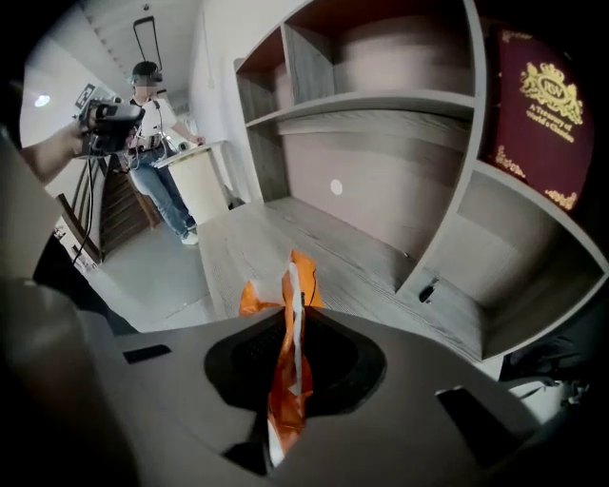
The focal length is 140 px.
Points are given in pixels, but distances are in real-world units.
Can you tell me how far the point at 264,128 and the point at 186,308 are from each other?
1.092m

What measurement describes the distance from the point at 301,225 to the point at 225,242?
264 millimetres

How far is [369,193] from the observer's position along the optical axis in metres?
0.354

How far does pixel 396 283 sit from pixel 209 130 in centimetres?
253.2

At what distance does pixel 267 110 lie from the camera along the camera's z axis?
446 mm

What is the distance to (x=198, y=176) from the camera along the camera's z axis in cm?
79.4

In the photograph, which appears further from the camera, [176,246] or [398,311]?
[176,246]

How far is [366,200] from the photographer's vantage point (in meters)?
0.371

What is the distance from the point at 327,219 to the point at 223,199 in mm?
960

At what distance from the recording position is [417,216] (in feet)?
0.903

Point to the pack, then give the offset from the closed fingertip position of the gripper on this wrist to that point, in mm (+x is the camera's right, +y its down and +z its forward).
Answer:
[302,277], offset (8, -22, 6)

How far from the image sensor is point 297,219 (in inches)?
20.39

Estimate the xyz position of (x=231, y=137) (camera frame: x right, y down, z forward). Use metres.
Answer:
(-0.578, -0.844, 0.974)

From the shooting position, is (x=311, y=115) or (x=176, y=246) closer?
(x=311, y=115)

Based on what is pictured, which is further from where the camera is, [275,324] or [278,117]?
[278,117]

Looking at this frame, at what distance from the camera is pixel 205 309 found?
2.370 feet

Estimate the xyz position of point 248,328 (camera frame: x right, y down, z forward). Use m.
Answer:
(-0.028, 0.048, 0.068)

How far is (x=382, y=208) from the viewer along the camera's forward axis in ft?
1.133
